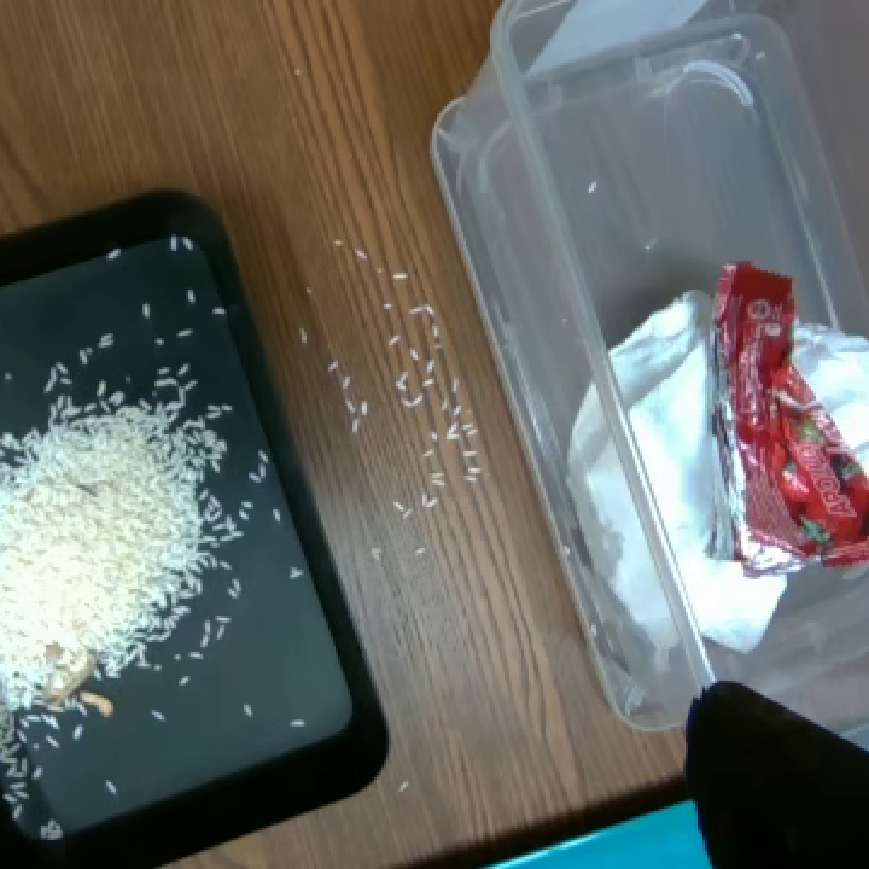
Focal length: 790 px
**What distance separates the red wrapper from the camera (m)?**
Approximately 0.332m.

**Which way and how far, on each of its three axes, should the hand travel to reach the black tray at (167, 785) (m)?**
Left by 0.071m, down by 0.235m and forward by 0.186m.

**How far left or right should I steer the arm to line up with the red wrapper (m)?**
Right by 0.206m.

